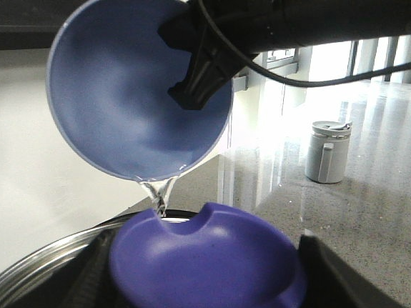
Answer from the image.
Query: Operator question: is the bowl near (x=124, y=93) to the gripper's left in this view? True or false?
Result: true
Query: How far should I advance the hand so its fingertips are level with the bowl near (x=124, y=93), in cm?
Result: 20.9 centimeters
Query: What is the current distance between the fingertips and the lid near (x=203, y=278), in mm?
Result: 7 millimeters
